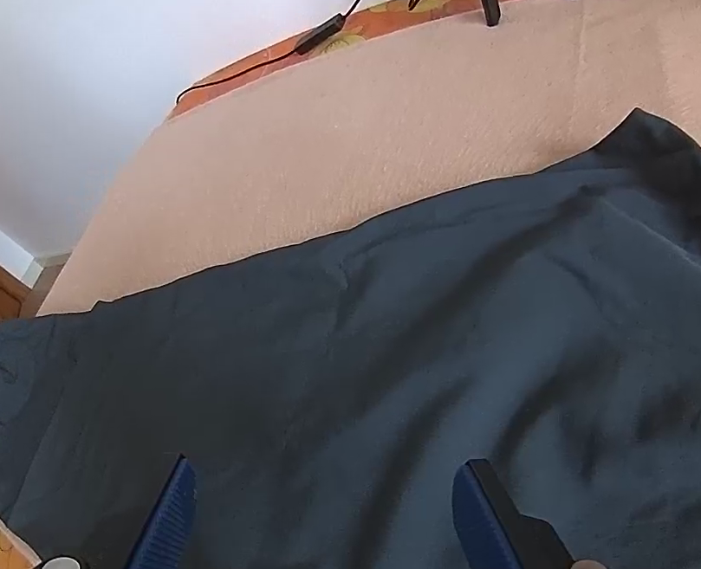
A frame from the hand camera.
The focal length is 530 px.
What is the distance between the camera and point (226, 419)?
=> 27.5 cm
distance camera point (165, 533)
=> 8.9 cm
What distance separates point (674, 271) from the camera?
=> 18.5 cm
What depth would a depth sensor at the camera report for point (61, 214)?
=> 127.7 cm
